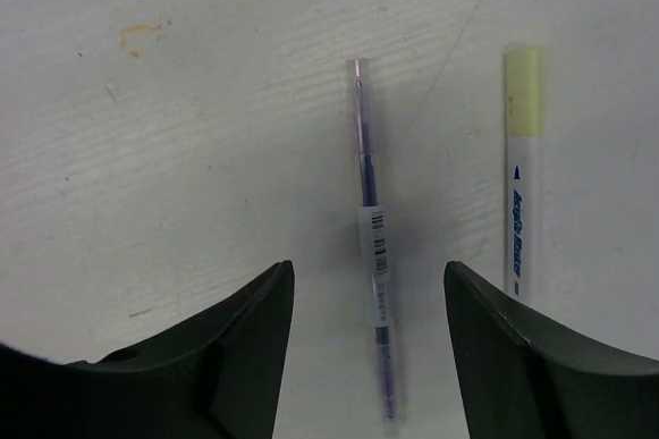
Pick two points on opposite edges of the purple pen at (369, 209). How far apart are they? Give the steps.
Real size ~ 15.0 cm
Opposite edges: (355, 59), (391, 421)
Size in pixels = sqrt((391 - 355)**2 + (421 - 59)**2) = 364 px
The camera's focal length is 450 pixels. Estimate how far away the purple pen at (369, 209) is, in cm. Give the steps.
Depth = focal length * real size / size in pixels = 450 * 15.0 / 364 = 18.5 cm
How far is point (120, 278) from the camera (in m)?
0.179
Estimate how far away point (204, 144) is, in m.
0.168
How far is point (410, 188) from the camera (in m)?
0.171
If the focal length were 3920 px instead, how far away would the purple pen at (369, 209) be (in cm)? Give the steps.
Depth = focal length * real size / size in pixels = 3920 * 15.0 / 364 = 161.5 cm
